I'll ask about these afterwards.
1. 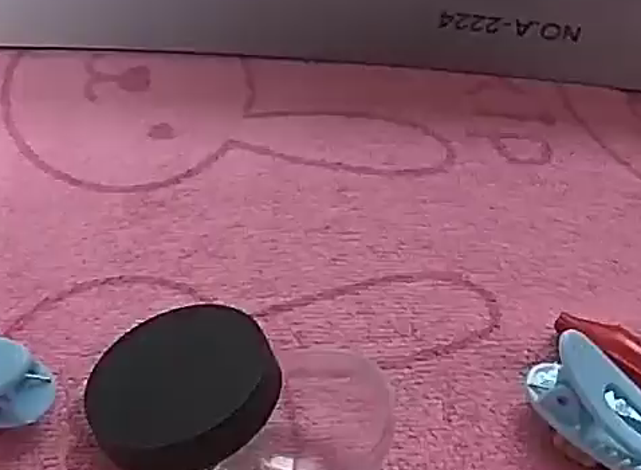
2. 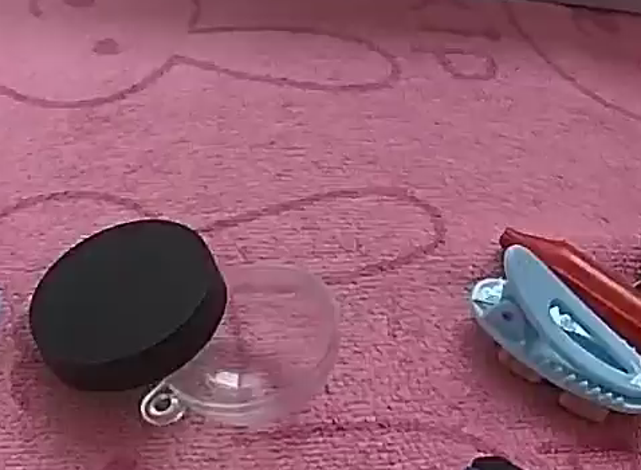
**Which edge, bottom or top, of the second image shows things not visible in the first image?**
Bottom.

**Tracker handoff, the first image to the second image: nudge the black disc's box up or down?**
Up.

